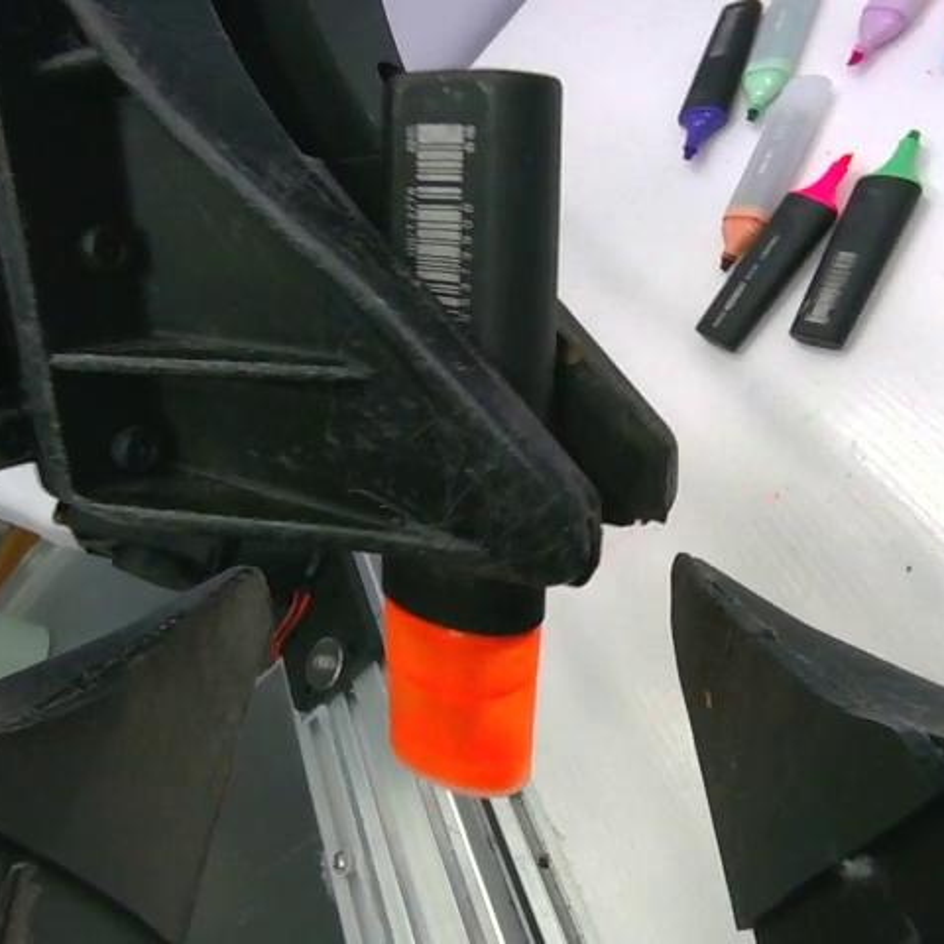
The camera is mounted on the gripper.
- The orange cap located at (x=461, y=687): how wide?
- 23 millimeters.
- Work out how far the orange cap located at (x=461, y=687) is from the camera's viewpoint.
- 114 millimeters.
